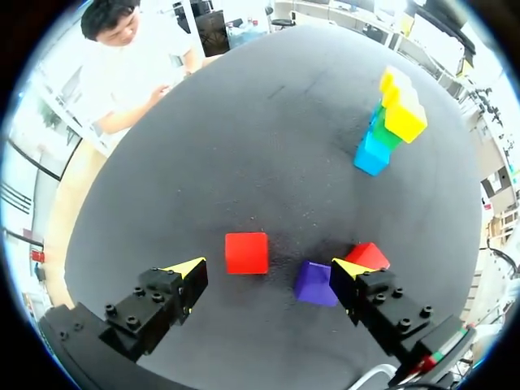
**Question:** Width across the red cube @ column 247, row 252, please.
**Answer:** approximately 3.2 centimetres

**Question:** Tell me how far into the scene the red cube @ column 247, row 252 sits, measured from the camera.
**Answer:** approximately 11.7 centimetres

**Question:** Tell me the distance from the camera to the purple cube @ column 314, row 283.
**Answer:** approximately 11.0 centimetres

